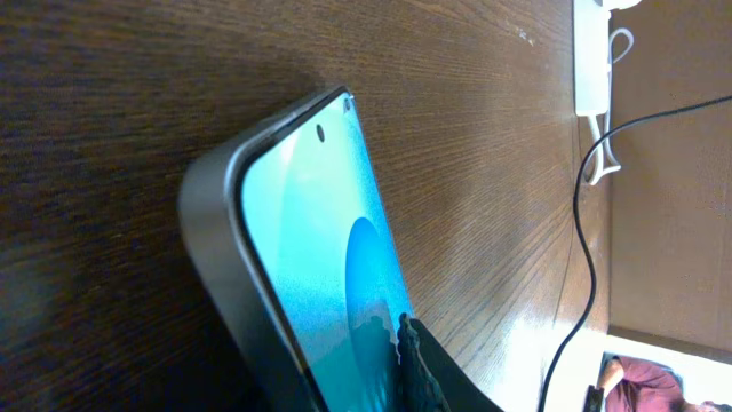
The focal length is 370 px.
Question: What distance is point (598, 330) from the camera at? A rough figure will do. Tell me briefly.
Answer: In this image, the depth of point (598, 330) is roughly 64 cm.

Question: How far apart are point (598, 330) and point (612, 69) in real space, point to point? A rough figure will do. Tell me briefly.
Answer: Measured in 3D, the distance from point (598, 330) to point (612, 69) is 51 cm.

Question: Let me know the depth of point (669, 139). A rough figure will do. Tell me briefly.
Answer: From where the picture was taken, point (669, 139) is about 71 cm away.

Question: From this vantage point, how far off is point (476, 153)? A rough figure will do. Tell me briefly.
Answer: In this image, the depth of point (476, 153) is roughly 19 cm.

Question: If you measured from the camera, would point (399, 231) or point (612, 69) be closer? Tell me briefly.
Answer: Of point (399, 231) and point (612, 69), the shallower in depth is point (399, 231).

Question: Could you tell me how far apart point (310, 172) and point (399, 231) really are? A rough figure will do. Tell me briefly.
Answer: Going straight from point (310, 172) to point (399, 231) covers 7 cm.

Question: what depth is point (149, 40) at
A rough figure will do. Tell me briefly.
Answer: Relative to the camera, point (149, 40) sits at a depth of 7 cm.

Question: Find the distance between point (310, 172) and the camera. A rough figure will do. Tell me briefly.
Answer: The distance from the camera to point (310, 172) is 7 cm.

